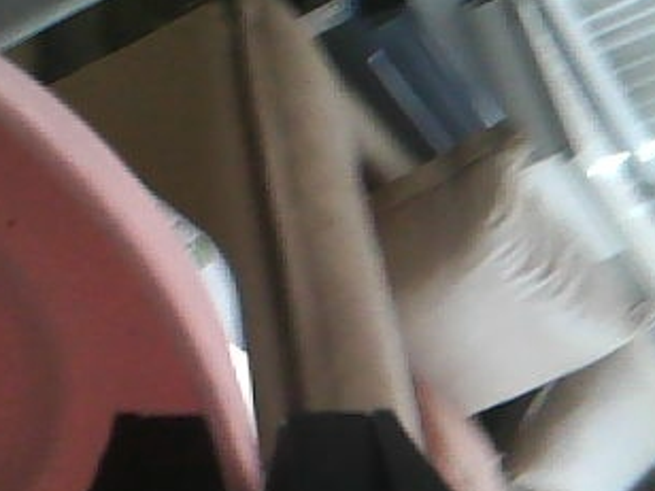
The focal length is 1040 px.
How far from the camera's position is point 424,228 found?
1.767 metres

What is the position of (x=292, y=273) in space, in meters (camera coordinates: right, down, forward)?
(-0.046, 0.036, 1.374)

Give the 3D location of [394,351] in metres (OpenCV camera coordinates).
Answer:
(0.089, 0.143, 1.427)

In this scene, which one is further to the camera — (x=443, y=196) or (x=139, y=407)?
(x=443, y=196)

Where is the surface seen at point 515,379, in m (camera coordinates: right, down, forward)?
(0.382, 0.273, 2.199)

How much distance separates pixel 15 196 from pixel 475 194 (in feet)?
5.248

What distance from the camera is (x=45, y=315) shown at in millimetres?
160

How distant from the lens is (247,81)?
156.2 centimetres

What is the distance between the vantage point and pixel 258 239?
1411 millimetres

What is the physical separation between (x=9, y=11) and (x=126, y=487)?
105.0 cm

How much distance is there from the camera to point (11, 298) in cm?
16.0

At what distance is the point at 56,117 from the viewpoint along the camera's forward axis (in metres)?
0.112

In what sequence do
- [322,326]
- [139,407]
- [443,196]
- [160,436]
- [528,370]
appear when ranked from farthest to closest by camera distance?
[528,370] → [443,196] → [322,326] → [139,407] → [160,436]

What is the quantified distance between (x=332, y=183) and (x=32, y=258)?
1338 millimetres

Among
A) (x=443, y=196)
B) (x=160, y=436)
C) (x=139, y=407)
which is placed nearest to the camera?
(x=160, y=436)

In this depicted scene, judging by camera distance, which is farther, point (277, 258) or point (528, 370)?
point (528, 370)

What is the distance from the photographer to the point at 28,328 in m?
0.162

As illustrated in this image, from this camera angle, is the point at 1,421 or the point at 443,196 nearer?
the point at 1,421

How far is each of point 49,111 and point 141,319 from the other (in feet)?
0.137

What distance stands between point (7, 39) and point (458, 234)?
2.905 ft

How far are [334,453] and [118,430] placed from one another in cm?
2.3

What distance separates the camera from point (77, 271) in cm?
15.1

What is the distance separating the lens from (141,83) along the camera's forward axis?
5.491 feet
